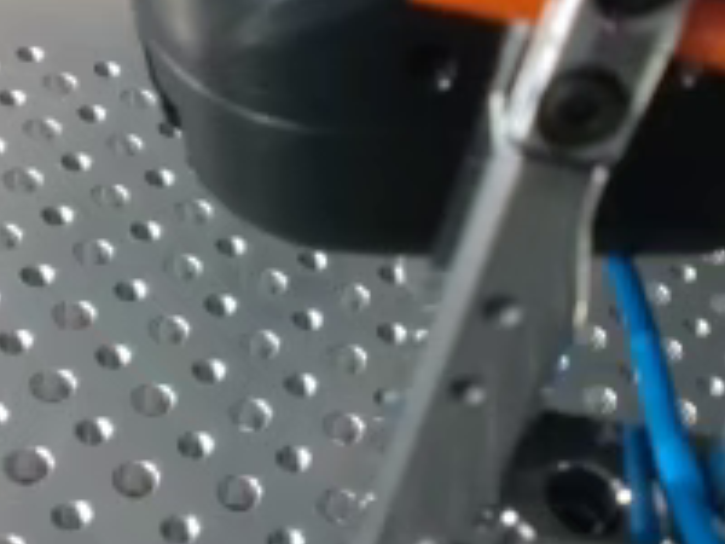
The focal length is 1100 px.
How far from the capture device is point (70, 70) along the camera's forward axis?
0.301m

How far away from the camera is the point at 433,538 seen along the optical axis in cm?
7.5

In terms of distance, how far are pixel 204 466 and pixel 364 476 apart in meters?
0.033

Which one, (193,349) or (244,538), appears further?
(193,349)

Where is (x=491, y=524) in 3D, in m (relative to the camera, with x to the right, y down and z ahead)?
(0.009, 0.018, 0.076)

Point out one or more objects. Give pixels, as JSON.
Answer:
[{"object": "blue cable", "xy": [701, 534]}]

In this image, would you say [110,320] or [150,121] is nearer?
[110,320]

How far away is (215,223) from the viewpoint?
27.0 centimetres

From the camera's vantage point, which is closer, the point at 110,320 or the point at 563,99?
the point at 563,99

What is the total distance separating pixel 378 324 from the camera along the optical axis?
0.843 feet

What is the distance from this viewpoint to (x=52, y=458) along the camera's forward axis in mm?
215

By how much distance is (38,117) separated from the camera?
11.22 inches

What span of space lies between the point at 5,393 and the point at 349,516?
0.073 m

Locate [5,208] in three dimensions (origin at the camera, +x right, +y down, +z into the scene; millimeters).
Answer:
(-82, -14, 260)

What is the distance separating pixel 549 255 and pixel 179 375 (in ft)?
0.606

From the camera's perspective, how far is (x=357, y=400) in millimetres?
239

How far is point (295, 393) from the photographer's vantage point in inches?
9.49

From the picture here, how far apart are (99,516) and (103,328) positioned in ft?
0.155
